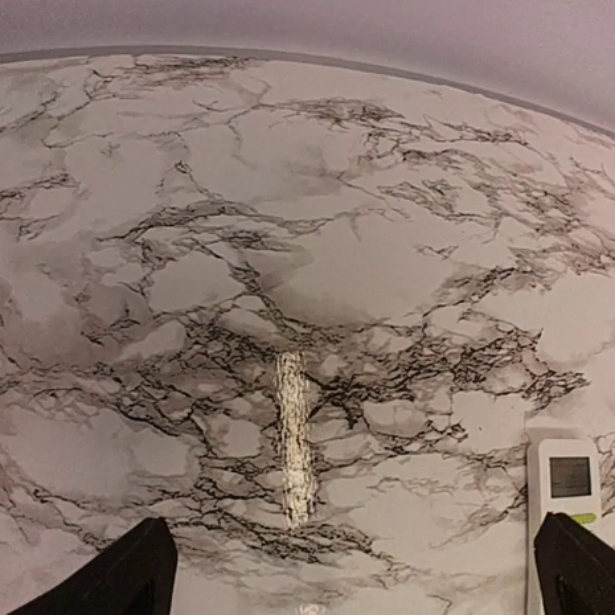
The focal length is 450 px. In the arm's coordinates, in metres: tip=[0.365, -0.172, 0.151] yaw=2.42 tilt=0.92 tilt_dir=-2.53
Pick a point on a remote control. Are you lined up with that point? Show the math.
Remote control: at (568, 483)
Where the gripper would land if it went straight down: (279, 534)
Offset right in the image: about 0.181 m
Offset up in the image: about 0.020 m
Image right, in the arm's axes = (cos(yaw), sin(yaw)) = (cos(2.42), sin(2.42)) = (-0.751, 0.661)
Image up, in the arm's axes = (-sin(yaw), cos(yaw)) = (-0.661, -0.751)
Move = offset right * image right + offset up * image up = 0.181 * (-0.751, 0.661) + 0.020 * (-0.661, -0.751) = (-0.149, 0.105) m
Target = tip + move = (0.365, -0.172) + (-0.149, 0.105) = (0.216, -0.067) m
Distance to move = sqrt((-0.149)^2 + 0.105^2) = 0.182 m
Lined up (within 0.02 m)? 0.182 >= 0.02, so no
